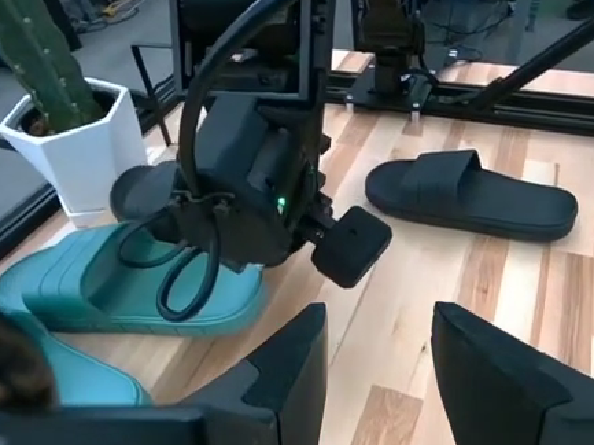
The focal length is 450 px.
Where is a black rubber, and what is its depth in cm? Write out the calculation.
Location: (438, 191)
Opposite edges: (371, 173), (576, 209)
Size in the image = sqrt((576 - 371)^2 + (209 - 173)^2) = 208 px
True size ≈ 23.8 cm
Depth = focal length * true size / size in the image = 450 * 23.8 / 208 = 51.5 cm
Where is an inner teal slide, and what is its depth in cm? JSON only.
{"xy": [69, 286], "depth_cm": 39.8}
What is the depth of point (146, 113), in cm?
69.8
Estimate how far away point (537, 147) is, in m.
0.62
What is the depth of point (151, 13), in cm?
339.5
